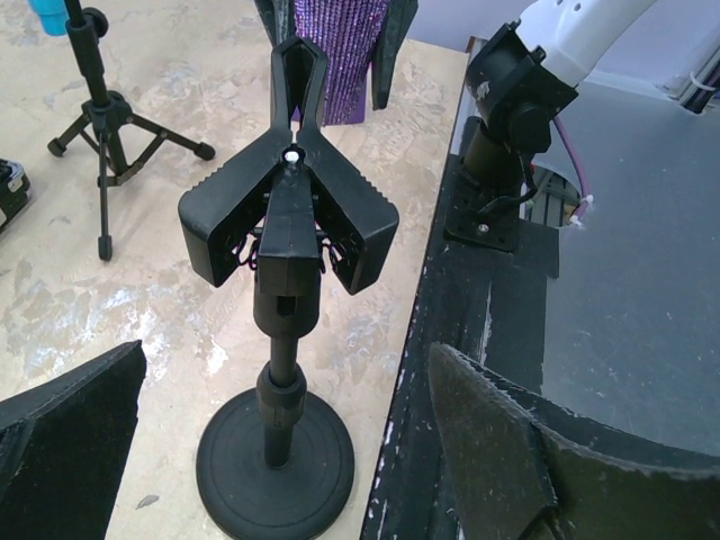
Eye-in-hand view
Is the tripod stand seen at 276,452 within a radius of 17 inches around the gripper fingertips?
yes
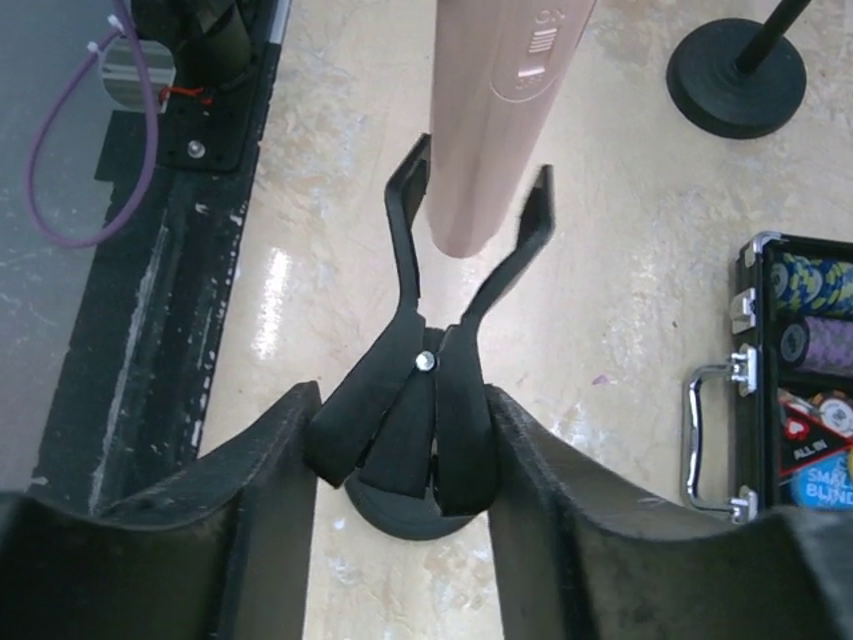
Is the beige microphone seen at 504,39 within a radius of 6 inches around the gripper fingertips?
yes
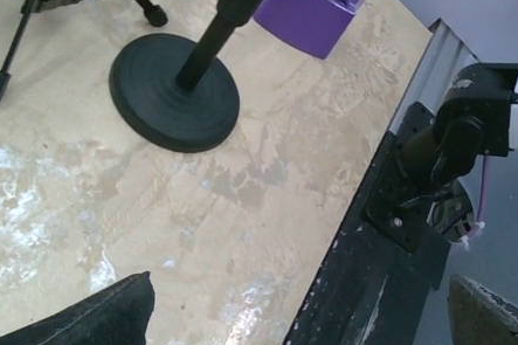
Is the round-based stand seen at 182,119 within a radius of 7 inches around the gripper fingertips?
no
